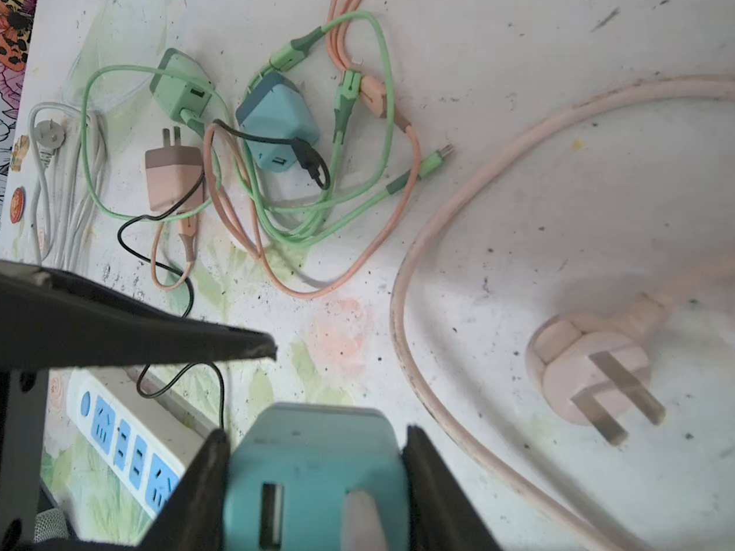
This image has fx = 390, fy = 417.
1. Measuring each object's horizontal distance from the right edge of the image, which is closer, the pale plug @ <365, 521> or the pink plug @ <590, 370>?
the pink plug
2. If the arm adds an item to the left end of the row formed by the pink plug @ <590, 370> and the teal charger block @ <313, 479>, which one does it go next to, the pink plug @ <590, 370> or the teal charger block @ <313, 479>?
the teal charger block
